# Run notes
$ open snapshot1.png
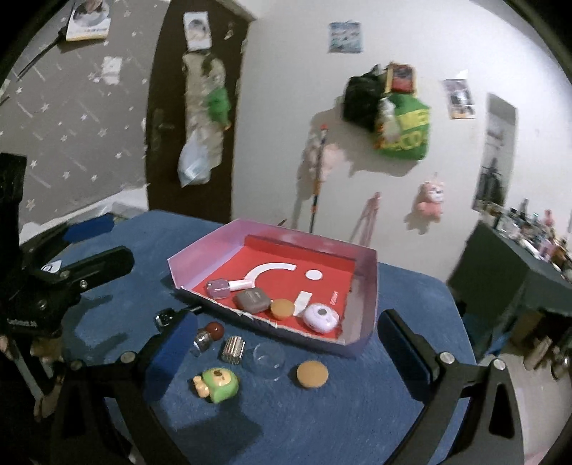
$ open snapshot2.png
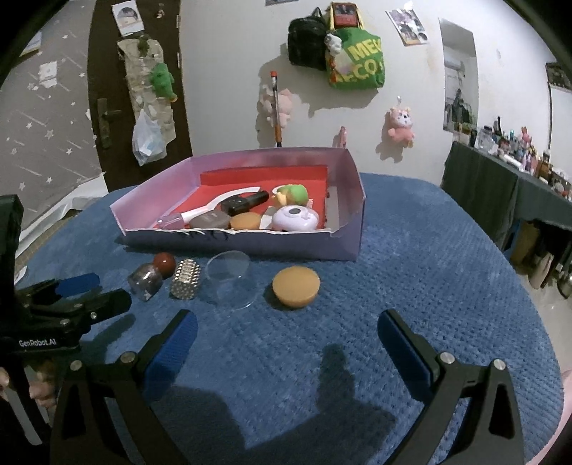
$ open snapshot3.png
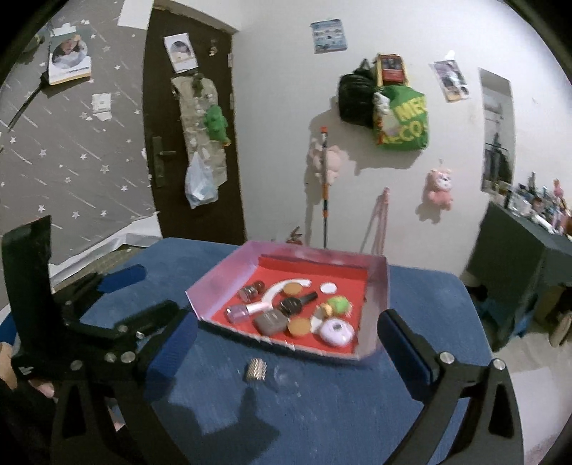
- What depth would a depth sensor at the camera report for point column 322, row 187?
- about 129.4 cm
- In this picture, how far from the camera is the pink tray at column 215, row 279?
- about 40.5 cm
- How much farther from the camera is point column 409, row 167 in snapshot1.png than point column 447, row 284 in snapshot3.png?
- 74.4 cm
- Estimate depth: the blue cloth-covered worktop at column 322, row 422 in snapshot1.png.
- about 18.0 cm
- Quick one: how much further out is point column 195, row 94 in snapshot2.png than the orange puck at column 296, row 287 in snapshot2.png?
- about 97.4 cm
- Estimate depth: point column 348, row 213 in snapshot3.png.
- about 142.7 cm
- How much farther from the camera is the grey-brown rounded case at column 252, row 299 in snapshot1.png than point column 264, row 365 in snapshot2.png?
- 19.7 cm
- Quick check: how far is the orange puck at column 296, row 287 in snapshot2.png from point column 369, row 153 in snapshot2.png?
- about 134.1 cm
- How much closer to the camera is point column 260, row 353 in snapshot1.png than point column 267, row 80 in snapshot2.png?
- 82.0 cm
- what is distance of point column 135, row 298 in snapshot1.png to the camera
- about 31.3 cm
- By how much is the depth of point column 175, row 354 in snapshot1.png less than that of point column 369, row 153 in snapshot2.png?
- 115.0 cm
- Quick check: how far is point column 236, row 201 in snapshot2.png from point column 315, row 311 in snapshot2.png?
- about 19.6 cm
